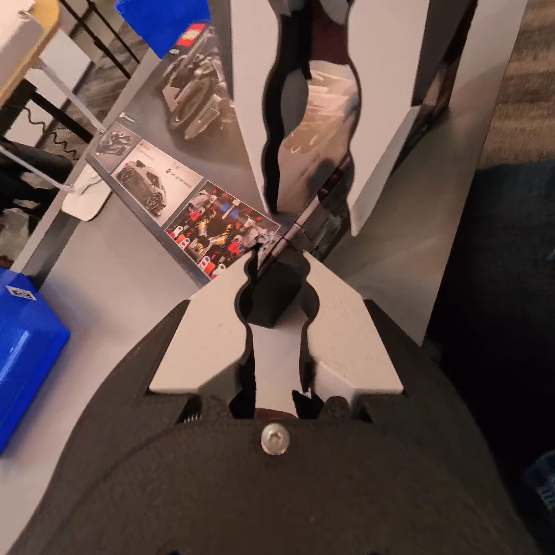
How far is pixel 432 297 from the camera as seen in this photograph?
0.168 m

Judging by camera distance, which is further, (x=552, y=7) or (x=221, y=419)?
(x=552, y=7)

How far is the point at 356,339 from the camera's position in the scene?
0.252 feet

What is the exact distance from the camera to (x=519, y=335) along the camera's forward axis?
18.5 centimetres

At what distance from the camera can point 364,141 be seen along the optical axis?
0.100m

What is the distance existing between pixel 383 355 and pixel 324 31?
0.159m

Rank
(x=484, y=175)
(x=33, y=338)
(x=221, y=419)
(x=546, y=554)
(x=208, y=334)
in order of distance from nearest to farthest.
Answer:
(x=221, y=419) < (x=208, y=334) < (x=546, y=554) < (x=484, y=175) < (x=33, y=338)

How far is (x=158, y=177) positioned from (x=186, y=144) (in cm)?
4.4

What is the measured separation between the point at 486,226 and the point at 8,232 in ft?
13.531

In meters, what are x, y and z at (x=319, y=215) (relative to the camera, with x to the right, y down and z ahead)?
(0.029, -0.043, 0.162)

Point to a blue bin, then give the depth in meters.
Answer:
[24, 345], 0.282 meters

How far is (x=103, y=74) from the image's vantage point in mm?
3222

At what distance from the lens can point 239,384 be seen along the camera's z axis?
0.238 ft

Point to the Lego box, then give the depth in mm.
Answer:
[144, 186], 250 mm

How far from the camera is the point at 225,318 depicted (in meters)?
0.085

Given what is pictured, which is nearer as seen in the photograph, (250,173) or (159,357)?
(159,357)

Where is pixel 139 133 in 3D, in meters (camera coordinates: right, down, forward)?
(-0.176, -0.184, 0.297)

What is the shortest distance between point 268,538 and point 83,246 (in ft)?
1.669

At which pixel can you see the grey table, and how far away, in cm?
[120, 300], 31.5 cm

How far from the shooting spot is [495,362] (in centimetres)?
19.4
